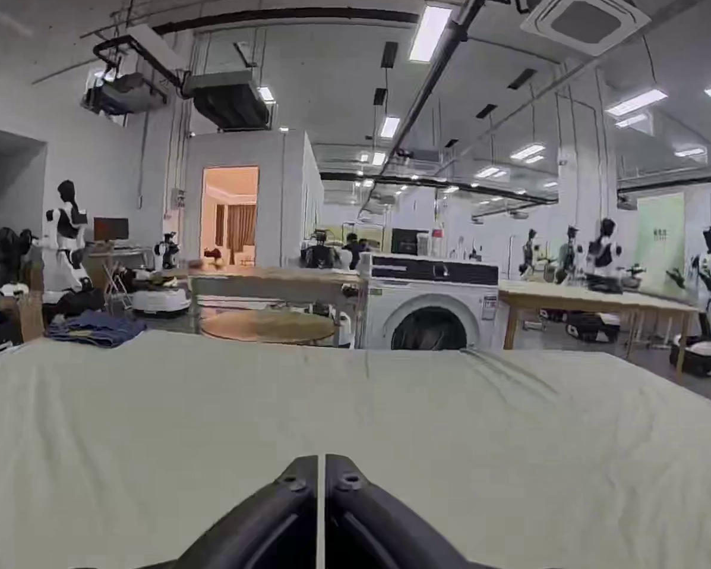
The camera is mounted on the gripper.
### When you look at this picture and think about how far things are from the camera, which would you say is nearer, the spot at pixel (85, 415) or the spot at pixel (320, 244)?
The spot at pixel (85, 415)

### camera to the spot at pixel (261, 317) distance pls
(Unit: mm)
~1936mm

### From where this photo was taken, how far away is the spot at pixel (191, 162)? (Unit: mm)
~5893mm

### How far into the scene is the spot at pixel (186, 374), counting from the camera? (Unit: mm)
~661mm

